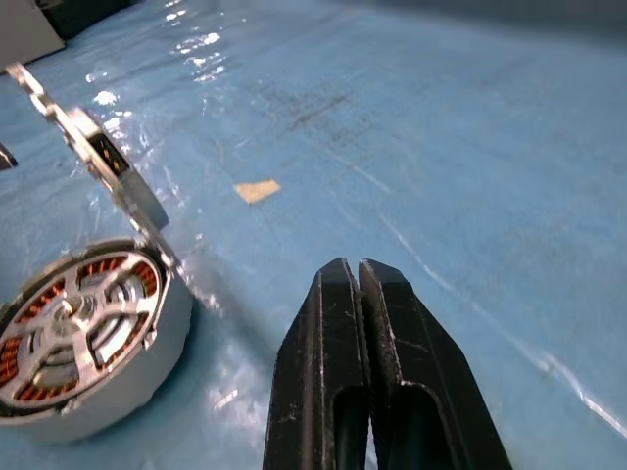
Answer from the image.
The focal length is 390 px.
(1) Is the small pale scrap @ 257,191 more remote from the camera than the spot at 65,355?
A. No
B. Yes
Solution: B
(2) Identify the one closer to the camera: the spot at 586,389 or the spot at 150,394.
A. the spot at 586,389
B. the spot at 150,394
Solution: A
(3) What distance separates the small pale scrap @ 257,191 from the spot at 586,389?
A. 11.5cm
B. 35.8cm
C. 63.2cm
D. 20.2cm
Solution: D
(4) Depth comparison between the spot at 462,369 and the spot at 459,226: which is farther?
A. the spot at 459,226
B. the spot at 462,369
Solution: A
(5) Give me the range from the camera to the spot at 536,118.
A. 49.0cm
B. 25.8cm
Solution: B
